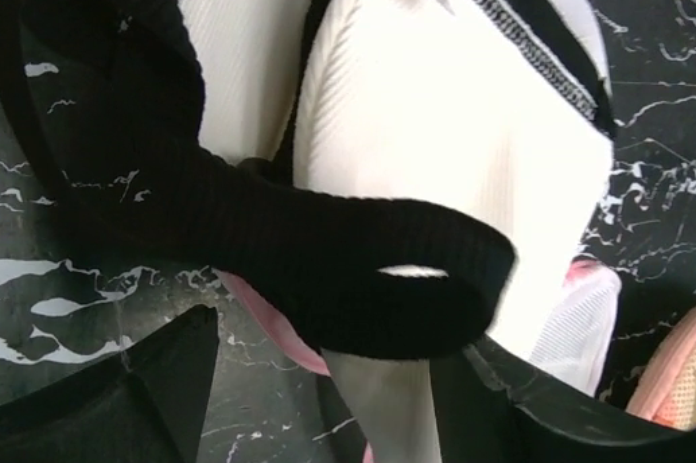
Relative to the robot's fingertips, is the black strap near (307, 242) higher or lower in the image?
higher

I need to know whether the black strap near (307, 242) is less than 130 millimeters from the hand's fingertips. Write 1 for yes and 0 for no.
1

